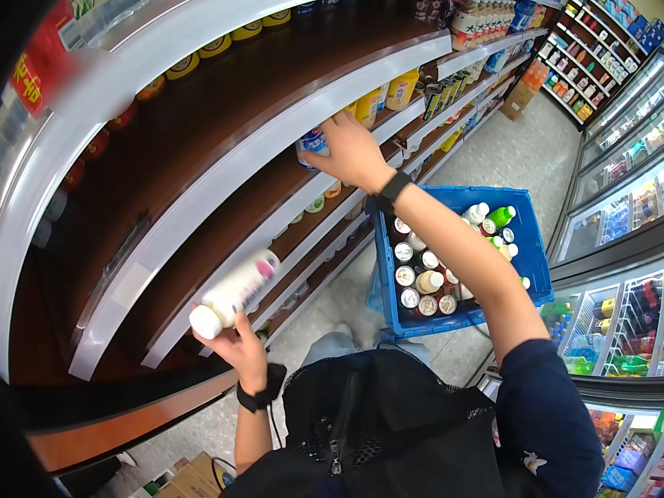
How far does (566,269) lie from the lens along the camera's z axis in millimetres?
996

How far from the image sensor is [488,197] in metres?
0.702

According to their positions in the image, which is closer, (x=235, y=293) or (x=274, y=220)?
(x=235, y=293)

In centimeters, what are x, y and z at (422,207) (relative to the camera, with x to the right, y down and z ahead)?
(10.6, -5.0, 28.7)

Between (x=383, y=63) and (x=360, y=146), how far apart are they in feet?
0.470

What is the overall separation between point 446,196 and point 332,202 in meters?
0.402

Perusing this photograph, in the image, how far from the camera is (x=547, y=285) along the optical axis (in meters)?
0.639

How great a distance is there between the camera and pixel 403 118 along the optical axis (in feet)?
1.813

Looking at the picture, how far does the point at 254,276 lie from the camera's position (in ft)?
1.107

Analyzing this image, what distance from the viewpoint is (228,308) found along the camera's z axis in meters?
0.283

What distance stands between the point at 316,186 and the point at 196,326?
12.88 inches

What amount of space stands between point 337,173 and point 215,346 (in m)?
0.275

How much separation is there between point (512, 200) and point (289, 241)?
0.759 m

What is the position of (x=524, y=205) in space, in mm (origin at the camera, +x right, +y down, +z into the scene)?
(692, -156, 720)

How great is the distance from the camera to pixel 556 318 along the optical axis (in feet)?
3.200

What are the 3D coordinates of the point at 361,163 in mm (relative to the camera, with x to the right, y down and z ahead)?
(36, -109, 309)

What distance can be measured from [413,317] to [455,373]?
0.833 meters

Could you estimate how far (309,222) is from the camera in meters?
0.702

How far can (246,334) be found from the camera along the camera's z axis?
11.95 inches
